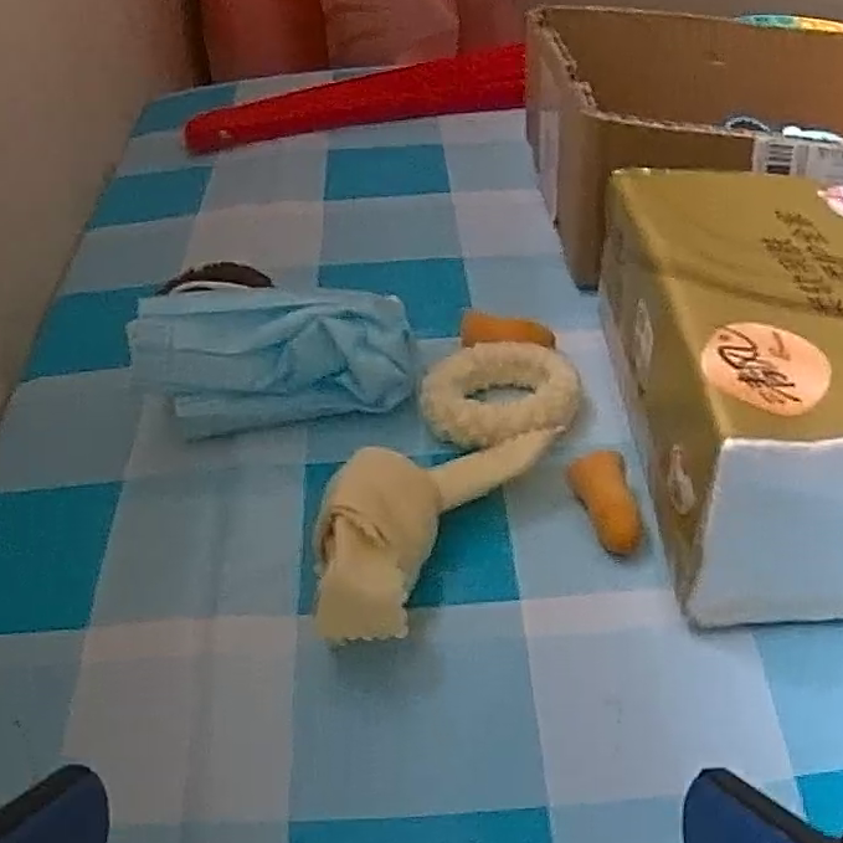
Q1. Suppose the picture is mirrored top-to-bottom. Is the gold-wrapped tissue pack at pixel (817, 371) then to the right or left of the red folded fan at pixel (358, 98)?
A1. right

Q2. If someone looks at a mirrored copy of this photo, which side, left or right, should they search for the crumpled blue face mask at pixel (277, 353)?
A2. right

Q3. If my eyes are on the gold-wrapped tissue pack at pixel (817, 371) and I'm where the camera is, should I glance left or right to spot the knotted beige cloth strip at pixel (383, 539)?
A3. left

Q4. A robot ignoring depth compares the image sizes of the crumpled blue face mask at pixel (277, 353) and the red folded fan at pixel (358, 98). Would it overestimate or underestimate the true size of the red folded fan at pixel (358, 98) relative to the crumpled blue face mask at pixel (277, 353)?
A4. underestimate

Q5. Suppose a sound pulse were emitted from the camera. Which would it hit later, the red folded fan at pixel (358, 98) or the gold-wrapped tissue pack at pixel (817, 371)?
A5. the red folded fan

